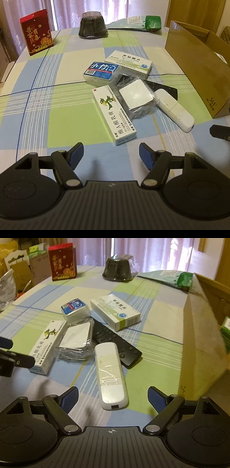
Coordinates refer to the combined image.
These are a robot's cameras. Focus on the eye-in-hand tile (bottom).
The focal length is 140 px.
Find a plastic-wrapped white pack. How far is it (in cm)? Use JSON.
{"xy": [77, 339], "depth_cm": 23.0}
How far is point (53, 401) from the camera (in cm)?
8.0
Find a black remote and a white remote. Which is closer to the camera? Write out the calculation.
Black remote: at (118, 342), depth: about 25.4 cm
White remote: at (111, 375), depth: about 20.2 cm
Compare the depths: 20.2 < 25.4
Closer: white remote
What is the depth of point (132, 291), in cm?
43.0
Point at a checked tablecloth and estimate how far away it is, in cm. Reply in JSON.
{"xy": [158, 326], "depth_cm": 31.2}
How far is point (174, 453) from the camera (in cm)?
3.9
